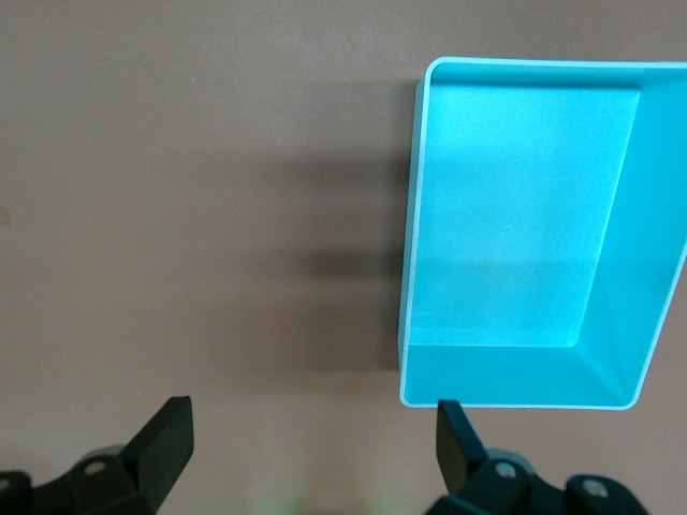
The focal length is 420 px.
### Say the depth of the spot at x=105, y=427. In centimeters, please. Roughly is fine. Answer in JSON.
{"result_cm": 55}

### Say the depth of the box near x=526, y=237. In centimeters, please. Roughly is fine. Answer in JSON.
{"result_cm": 46}

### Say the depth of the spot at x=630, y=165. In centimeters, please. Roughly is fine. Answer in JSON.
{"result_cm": 42}

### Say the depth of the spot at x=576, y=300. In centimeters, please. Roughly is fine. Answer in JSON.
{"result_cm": 49}

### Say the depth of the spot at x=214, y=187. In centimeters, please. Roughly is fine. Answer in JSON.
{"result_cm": 44}

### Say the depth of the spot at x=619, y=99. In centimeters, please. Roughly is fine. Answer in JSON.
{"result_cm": 41}

